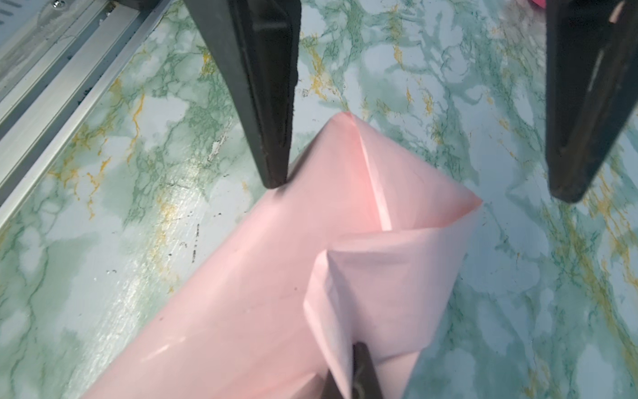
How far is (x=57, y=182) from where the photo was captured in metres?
0.237

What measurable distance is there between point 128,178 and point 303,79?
0.181 meters

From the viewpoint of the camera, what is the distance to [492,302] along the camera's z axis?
0.847 feet

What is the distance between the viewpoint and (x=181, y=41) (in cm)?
30.6

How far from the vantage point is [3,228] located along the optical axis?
8.62 inches

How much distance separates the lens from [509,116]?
1.140 feet

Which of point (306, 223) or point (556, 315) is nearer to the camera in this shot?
point (306, 223)

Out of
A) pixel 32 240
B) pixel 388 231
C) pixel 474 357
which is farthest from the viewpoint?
pixel 474 357

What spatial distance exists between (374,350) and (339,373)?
25 millimetres

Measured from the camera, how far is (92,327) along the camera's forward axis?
0.206 meters

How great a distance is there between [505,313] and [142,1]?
17.16 inches

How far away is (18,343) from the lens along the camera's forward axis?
0.197 metres

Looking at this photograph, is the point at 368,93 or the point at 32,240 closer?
the point at 32,240

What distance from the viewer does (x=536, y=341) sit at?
9.93 inches

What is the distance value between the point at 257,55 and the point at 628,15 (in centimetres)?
8.7

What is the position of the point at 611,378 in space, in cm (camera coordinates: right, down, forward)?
(25.4, 14.6, 25.1)

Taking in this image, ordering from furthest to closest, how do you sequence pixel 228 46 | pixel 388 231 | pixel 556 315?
pixel 556 315 → pixel 388 231 → pixel 228 46

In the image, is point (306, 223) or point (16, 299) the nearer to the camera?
point (306, 223)

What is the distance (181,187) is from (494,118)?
33.9 cm

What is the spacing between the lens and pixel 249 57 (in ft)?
0.267

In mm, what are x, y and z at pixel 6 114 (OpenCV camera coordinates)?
(-242, -62, 251)

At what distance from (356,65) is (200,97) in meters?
0.168

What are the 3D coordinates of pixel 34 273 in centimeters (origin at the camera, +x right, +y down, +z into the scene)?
(-18.3, 4.4, 21.1)
